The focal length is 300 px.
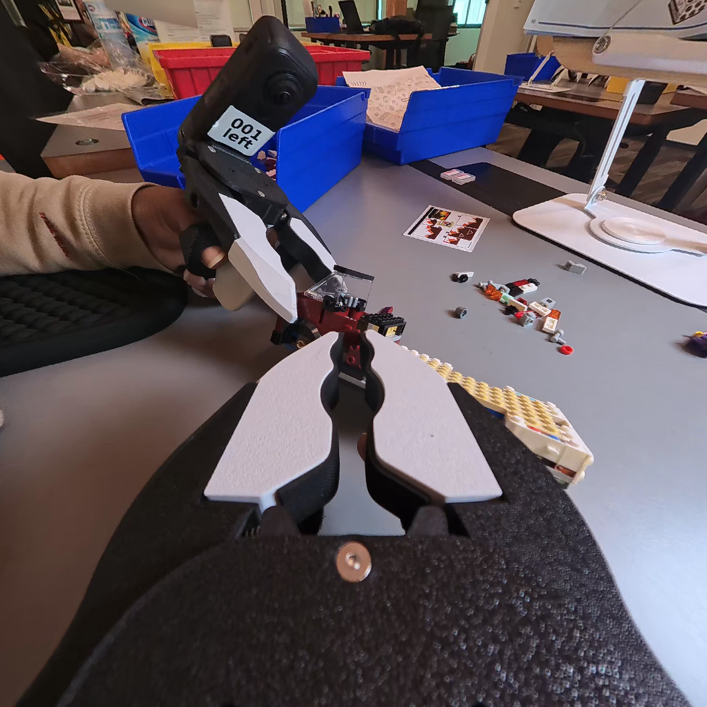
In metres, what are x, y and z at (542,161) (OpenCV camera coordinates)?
(1.184, -1.198, 1.854)

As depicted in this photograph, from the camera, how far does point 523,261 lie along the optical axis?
321 mm

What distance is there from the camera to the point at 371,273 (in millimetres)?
308

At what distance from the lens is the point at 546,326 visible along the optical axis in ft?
0.808

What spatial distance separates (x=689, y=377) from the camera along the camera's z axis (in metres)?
0.216

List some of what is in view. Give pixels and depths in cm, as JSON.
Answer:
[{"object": "sticker sheet", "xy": [445, 227], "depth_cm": 37.4}]

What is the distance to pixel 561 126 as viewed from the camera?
1392 mm

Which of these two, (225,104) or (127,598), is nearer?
(127,598)

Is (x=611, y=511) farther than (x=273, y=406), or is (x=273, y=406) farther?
(x=611, y=511)

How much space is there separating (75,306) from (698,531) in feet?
1.425

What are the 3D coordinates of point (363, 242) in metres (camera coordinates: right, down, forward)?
(0.012, -0.132, 0.351)

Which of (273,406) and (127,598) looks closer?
(127,598)

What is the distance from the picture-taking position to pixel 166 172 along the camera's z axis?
1.203 ft

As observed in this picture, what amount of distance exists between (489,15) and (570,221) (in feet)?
17.443

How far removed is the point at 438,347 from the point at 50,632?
258mm

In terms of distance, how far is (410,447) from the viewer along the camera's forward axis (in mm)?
74

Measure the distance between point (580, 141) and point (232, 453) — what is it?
193.2 centimetres

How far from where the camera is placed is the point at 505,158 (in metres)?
0.561
